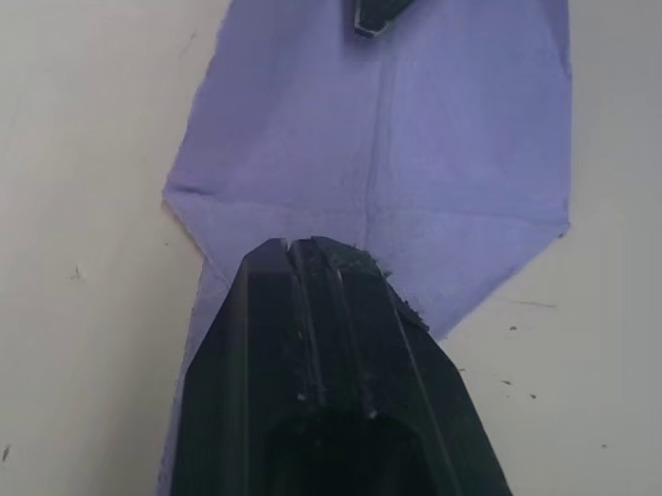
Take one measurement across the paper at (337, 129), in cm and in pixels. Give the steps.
Physical span ≈ 8.3 cm
Edge pixels: (187, 129), (569, 129)
Apparent span = 569 - 187 = 382 px
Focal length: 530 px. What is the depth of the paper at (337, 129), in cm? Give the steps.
Depth = focal length · physical span / apparent span = 530 · 8.3 / 382 = 11.5 cm
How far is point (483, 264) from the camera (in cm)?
10.0
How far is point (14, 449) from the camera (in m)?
0.097
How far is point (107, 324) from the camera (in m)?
0.105
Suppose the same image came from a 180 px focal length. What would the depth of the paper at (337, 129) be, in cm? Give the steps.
Depth = focal length · physical span / apparent span = 180 · 8.3 / 382 = 3.9 cm
